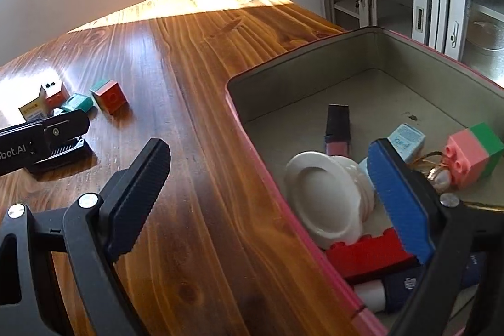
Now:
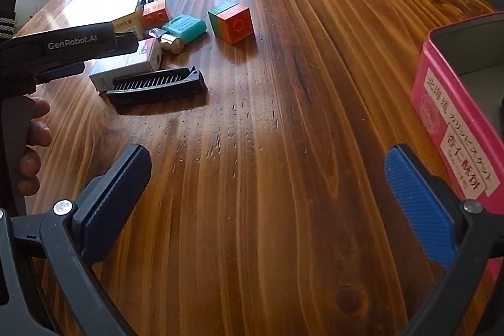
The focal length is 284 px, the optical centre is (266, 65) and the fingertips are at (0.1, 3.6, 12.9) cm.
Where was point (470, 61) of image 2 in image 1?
[296, 90]
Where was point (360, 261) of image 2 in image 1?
[194, 264]
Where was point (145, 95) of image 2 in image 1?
[51, 163]
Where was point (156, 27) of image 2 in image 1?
[56, 107]
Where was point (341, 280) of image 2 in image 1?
[181, 278]
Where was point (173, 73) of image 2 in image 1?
[67, 143]
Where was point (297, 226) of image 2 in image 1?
[149, 242]
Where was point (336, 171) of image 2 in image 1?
[175, 200]
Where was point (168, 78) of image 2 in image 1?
[65, 147]
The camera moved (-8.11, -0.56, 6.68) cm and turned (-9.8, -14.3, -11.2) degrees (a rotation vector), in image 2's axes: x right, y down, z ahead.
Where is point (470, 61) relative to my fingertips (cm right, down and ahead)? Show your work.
Match in image 1: (296, 90)
Lens distortion: too large to triangulate
Estimated depth: about 19.9 cm
Right of the camera: about 17.6 cm
Down from the camera: about -0.4 cm
From the fingertips = (right, down, depth) - fingertips = (17.6, -0.4, 19.9) - (0.1, 3.6, 12.9) = (17.5, -4.0, 7.0) cm
Would closing now pinch that exact spot? no
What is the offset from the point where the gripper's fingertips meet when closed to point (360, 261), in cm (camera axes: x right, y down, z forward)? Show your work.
Match in image 1: (194, 264)
Lens distortion: too large to triangulate
Estimated depth: about 12.0 cm
Right of the camera: about 5.1 cm
Down from the camera: about 10.6 cm
From the fingertips = (right, down, depth) - fingertips = (5.1, 10.6, 12.0) - (0.1, 3.6, 12.9) = (5.0, 7.0, -0.9) cm
Would closing now pinch that exact spot? no
